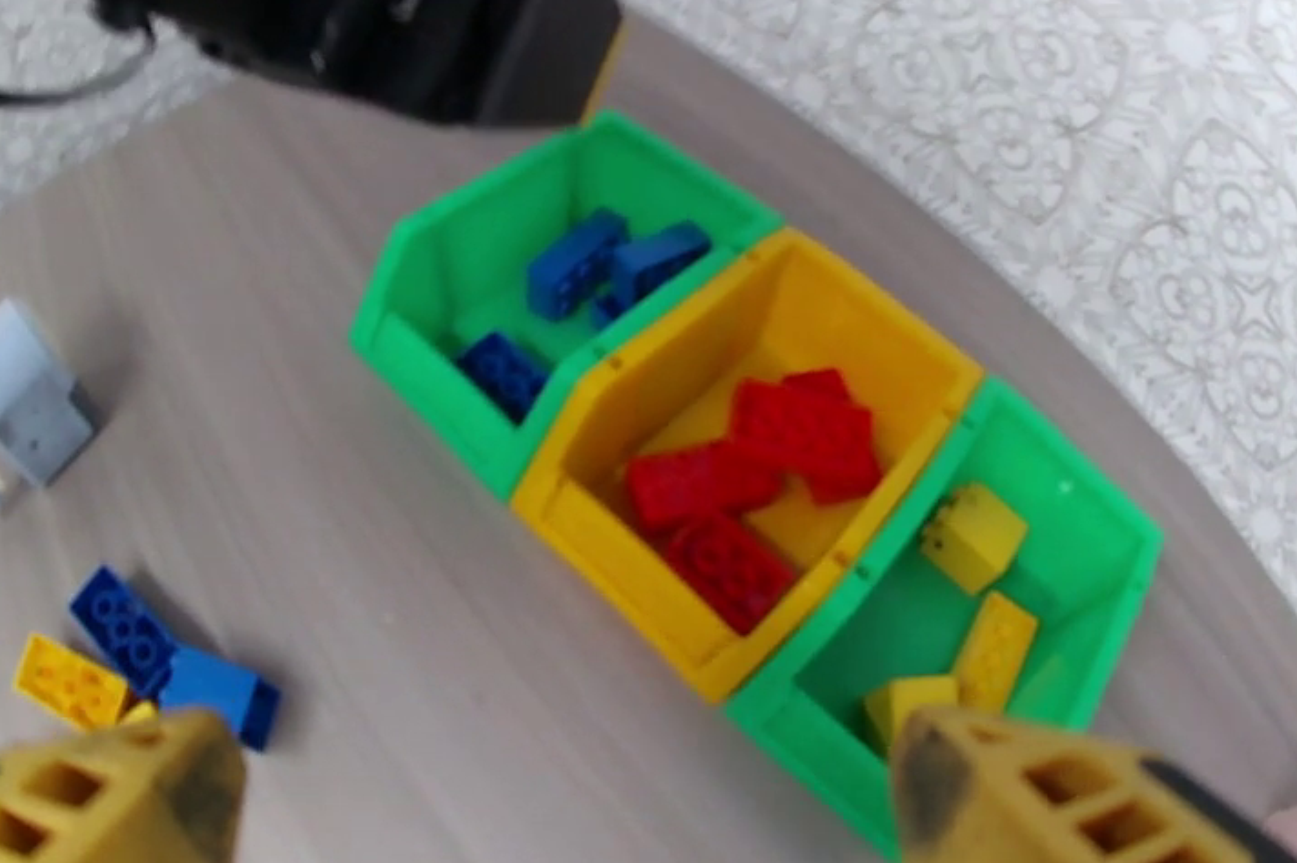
If the yellow square brick near <1002, 630> and the red lego near <674, 488> were packed in a box in reverse order from how the photo shows them, which side would the red lego near <674, 488> be on, left or right?

right

After flipping this image so left swaps with right, is the yellow lego near <973, 538> on the right or left?

left

If the robot exchanged the positions of the yellow lego near <973, 538> and the red lego near <674, 488>, would the red lego near <674, 488> appear on the right or left of the yellow lego near <973, 538>?

right

Bucketing x into two bins where bin 0 is the left half, which does the yellow square brick near <1002, 630> fall in, column 0 or column 1?

column 1

